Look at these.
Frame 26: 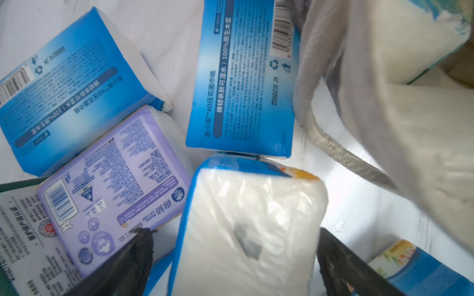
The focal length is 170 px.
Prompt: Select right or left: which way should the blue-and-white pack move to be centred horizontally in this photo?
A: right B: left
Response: A

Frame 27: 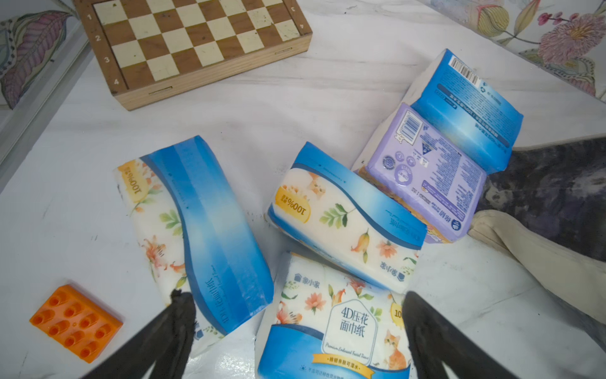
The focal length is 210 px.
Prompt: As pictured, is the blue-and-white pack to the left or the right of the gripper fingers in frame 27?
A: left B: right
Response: B

